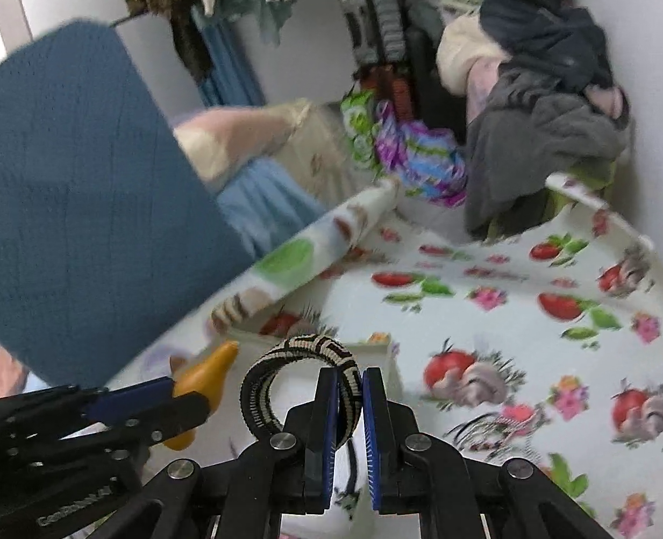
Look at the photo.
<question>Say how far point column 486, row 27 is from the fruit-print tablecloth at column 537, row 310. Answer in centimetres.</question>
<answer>Looks like 88.7 cm.</answer>
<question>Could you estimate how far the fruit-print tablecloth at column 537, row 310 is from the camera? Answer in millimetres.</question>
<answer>The camera is 362 mm from the fruit-print tablecloth at column 537, row 310.</answer>
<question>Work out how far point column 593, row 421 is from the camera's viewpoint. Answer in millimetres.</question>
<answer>Around 251 mm.</answer>
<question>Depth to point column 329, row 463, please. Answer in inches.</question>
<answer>2.8 in from the camera.</answer>
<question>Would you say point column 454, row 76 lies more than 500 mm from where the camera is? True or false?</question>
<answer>true</answer>
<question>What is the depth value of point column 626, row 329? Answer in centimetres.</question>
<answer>29.4 cm.</answer>
